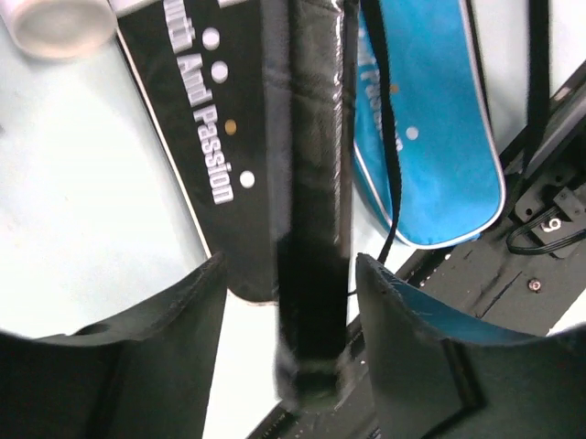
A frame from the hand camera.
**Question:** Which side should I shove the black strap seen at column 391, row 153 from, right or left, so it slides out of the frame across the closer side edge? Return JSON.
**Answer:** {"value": "left"}

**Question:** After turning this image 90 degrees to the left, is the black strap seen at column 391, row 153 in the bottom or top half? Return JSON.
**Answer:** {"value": "top"}

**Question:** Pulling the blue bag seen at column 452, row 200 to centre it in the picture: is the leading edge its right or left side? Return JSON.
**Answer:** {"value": "left"}

